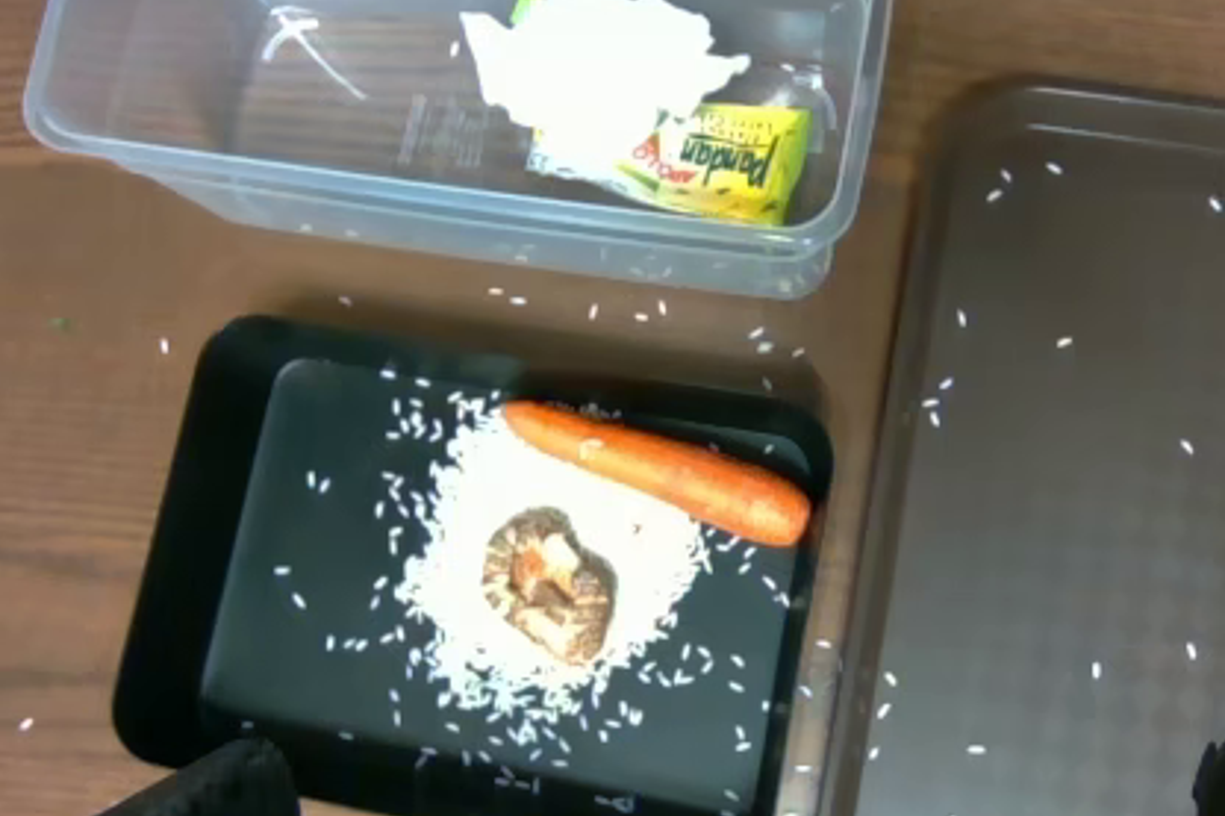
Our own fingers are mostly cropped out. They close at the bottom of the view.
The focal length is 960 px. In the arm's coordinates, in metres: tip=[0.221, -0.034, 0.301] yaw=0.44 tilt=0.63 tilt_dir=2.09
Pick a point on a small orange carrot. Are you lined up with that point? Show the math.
Small orange carrot: at (725, 490)
Where the gripper would land, going straight down: (788, 653)
Error right in the picture ≈ -0.024 m
Error up in the picture ≈ 0.066 m
Picture right, in the arm's axes = (cos(yaw), sin(yaw)) = (cos(0.44), sin(0.44)) = (0.905, 0.426)
Picture up, in the arm's axes = (-sin(yaw), cos(yaw)) = (-0.426, 0.905)
Move = error right × picture right + error up × picture up = -0.024 × (0.905, 0.426) + 0.066 × (-0.426, 0.905) = (-0.050, 0.050) m
New position = tip + move = (0.221, -0.034) + (-0.050, 0.050) = (0.171, 0.016) m
Length of the move = √((-0.050)² + 0.050²) = 0.071 m
Lined up (within 0.02 m)? 0.071 ≥ 0.02, so no
